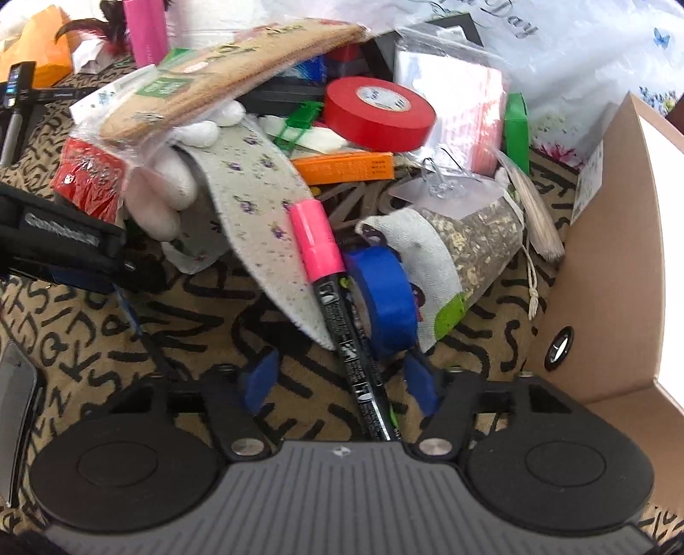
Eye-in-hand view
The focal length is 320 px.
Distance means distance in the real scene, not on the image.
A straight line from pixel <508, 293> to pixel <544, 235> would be 53 mm long.
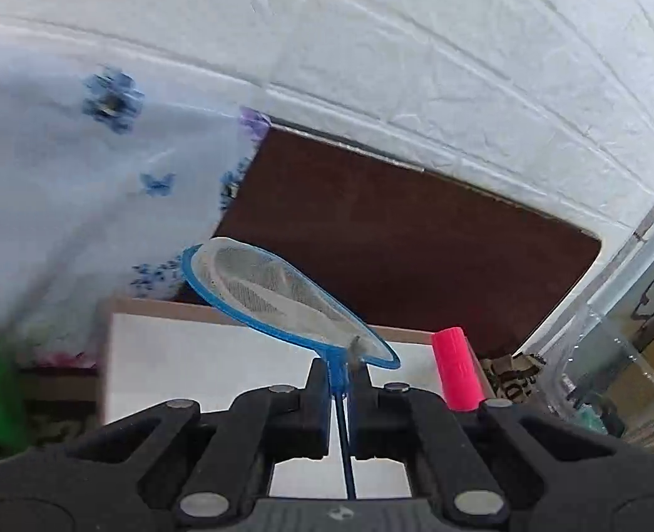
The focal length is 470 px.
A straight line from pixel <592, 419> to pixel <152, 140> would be 577 mm long.
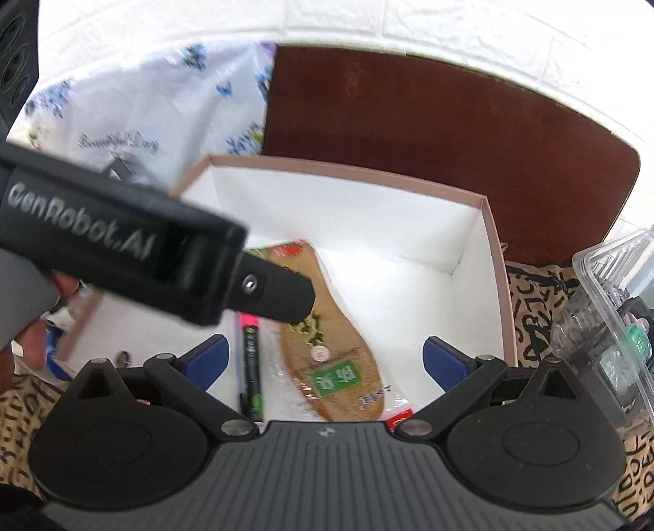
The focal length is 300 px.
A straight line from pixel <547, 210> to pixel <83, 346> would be 507 mm long.
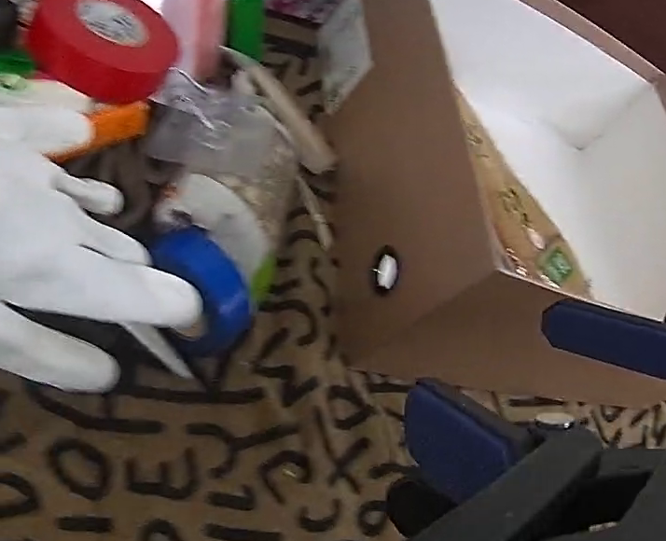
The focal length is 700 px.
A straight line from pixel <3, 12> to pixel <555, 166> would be 475 mm long.
